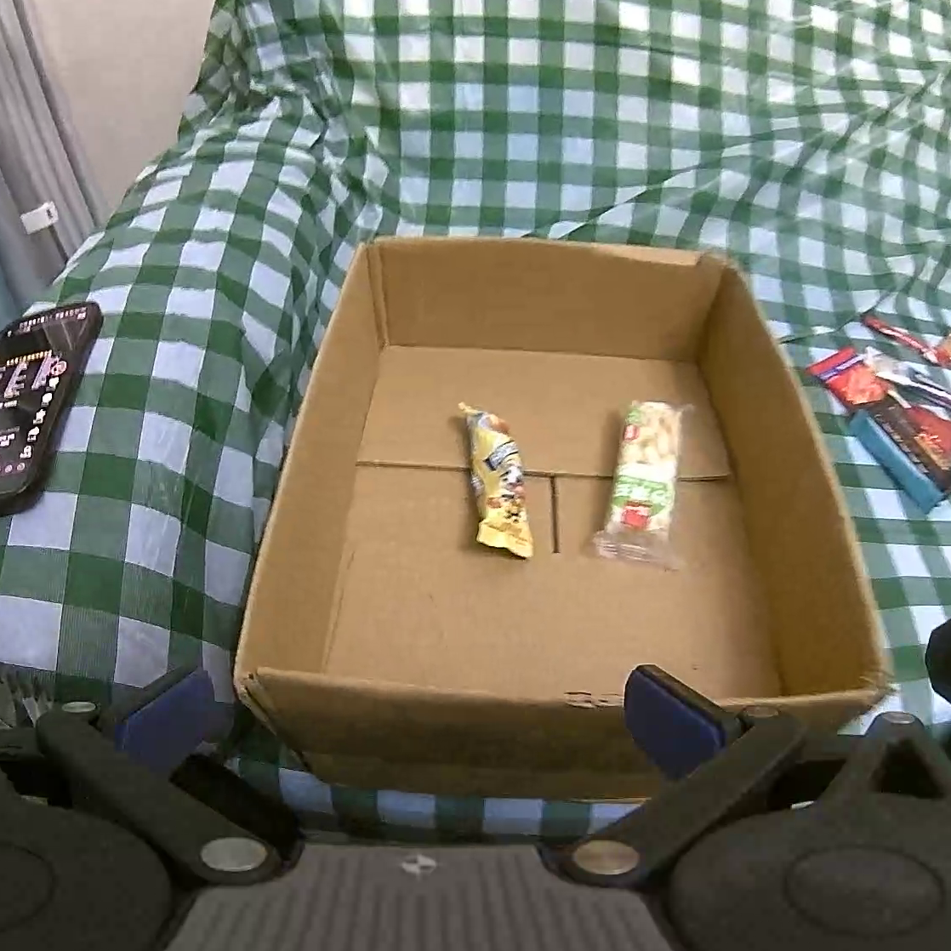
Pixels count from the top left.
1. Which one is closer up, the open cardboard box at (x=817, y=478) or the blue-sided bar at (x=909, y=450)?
the open cardboard box
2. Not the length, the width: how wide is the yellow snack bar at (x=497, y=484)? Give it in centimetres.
approximately 3.3 centimetres
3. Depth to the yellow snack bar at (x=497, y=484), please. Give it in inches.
approximately 14.9 inches
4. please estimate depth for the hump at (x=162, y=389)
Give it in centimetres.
approximately 32.5 centimetres
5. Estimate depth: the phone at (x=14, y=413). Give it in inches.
approximately 10.8 inches
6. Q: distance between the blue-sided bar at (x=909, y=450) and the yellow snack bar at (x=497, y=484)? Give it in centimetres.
approximately 35.4 centimetres
